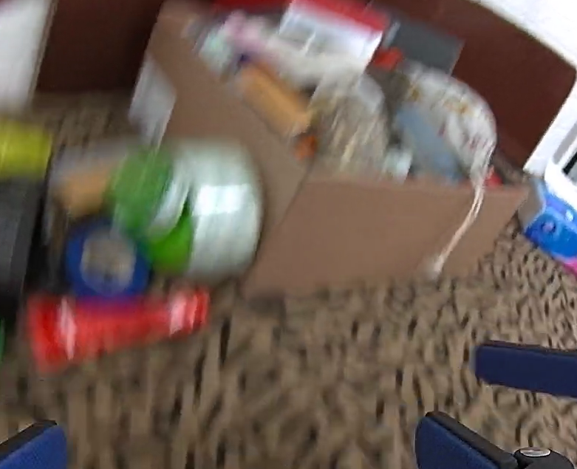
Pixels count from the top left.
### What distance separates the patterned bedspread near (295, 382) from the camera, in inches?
~13.9 in

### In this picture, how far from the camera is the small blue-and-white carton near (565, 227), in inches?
~27.7 in

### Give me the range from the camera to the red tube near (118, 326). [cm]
~31.7 cm

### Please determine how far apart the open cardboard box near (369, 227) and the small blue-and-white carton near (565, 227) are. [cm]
~44.6 cm

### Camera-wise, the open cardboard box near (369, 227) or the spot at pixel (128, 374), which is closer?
the spot at pixel (128, 374)

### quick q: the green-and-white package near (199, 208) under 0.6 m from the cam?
yes

